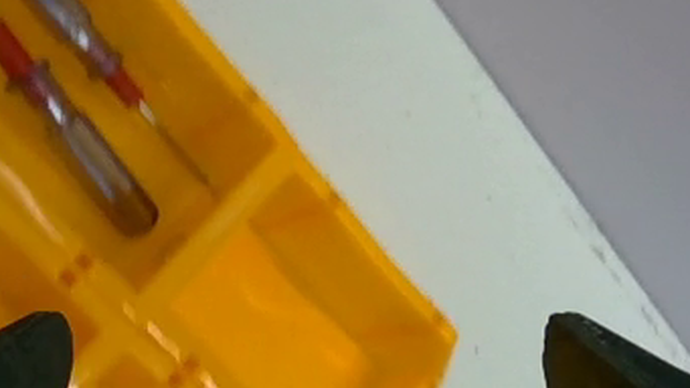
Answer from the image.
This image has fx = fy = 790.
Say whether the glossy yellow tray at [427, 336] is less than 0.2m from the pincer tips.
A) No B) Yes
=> A
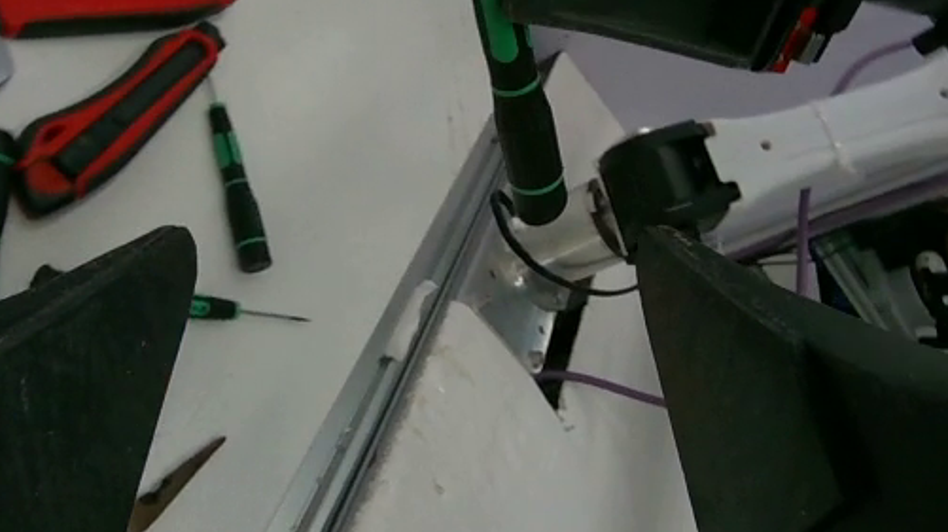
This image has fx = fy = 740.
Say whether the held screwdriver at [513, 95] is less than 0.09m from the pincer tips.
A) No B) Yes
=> B
